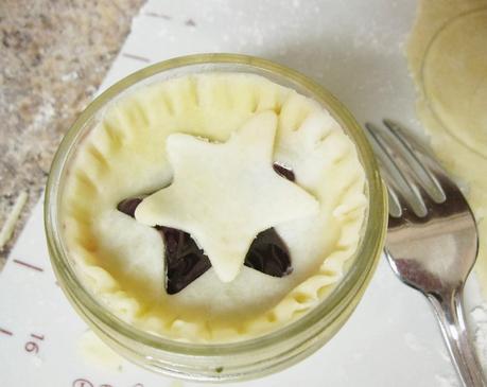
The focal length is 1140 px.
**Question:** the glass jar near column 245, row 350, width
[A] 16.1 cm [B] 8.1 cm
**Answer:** B

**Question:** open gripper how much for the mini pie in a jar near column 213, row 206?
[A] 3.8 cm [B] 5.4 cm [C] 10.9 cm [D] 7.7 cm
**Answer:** D

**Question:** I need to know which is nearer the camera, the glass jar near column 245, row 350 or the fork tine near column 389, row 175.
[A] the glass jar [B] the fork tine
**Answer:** A

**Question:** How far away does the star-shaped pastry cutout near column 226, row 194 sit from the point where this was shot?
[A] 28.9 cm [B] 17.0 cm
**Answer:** A

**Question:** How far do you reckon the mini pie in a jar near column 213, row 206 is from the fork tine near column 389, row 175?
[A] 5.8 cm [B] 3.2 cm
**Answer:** A

